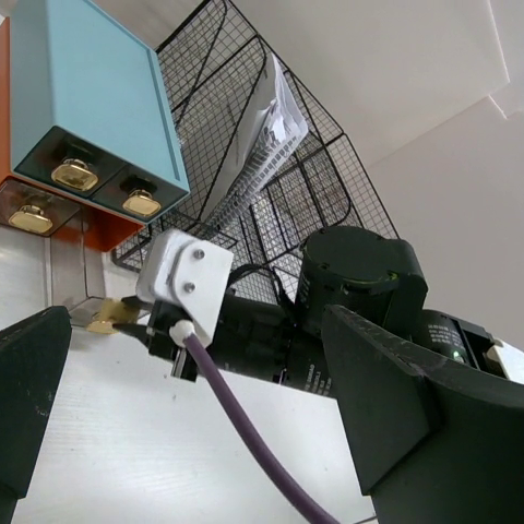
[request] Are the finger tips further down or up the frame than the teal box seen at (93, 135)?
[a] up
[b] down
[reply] b
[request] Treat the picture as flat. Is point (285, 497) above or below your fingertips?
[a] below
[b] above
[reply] a
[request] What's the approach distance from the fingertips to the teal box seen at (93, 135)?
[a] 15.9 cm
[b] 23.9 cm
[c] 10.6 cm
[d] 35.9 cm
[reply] b
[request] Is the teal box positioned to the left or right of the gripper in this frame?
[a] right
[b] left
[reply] b
